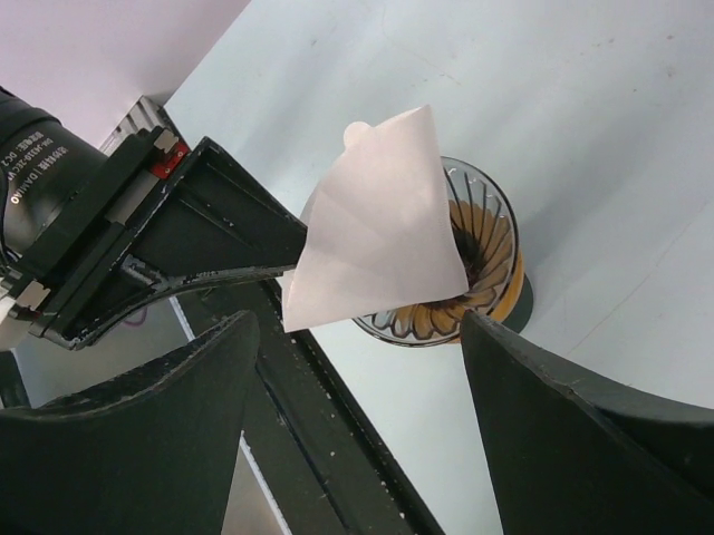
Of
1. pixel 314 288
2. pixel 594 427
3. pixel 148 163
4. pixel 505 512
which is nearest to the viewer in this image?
pixel 594 427

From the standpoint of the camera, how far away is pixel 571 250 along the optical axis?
0.394m

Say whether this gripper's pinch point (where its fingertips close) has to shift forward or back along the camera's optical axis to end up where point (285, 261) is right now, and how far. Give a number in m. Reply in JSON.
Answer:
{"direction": "forward", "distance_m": 0.062}

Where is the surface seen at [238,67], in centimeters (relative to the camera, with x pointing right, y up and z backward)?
(-18.7, 30.6, -65.3)

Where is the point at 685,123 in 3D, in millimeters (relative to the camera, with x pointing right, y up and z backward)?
(281, 128, -375)

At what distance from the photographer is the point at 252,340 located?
0.477 ft

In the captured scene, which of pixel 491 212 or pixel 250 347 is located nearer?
pixel 250 347

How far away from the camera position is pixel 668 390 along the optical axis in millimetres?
341

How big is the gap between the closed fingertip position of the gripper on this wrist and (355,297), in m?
0.084

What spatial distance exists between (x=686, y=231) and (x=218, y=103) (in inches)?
24.10

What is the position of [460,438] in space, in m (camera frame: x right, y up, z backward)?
(0.091, -0.157, -0.404)

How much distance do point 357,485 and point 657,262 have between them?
344 millimetres

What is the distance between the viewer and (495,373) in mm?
112

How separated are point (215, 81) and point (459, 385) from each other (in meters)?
0.571

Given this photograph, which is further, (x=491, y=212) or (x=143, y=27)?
(x=143, y=27)

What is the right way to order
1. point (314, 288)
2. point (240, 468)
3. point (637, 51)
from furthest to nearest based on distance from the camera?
point (240, 468) → point (637, 51) → point (314, 288)

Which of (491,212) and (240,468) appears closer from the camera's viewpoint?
(491,212)

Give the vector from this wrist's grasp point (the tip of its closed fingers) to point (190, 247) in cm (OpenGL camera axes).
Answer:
(-7.5, 2.7, -4.3)

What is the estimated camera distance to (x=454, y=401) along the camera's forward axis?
1.356ft

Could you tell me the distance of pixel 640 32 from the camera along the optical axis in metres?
0.407

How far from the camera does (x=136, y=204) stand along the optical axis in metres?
0.184

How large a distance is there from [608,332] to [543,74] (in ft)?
0.867

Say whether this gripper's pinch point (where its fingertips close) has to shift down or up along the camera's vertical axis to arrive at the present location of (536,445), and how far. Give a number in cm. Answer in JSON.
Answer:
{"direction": "down", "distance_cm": 1.8}

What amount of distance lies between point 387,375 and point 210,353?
36.1 cm

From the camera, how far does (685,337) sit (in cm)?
34.4

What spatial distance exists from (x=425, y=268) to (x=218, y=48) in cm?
62.2

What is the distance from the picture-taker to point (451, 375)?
42.0 centimetres
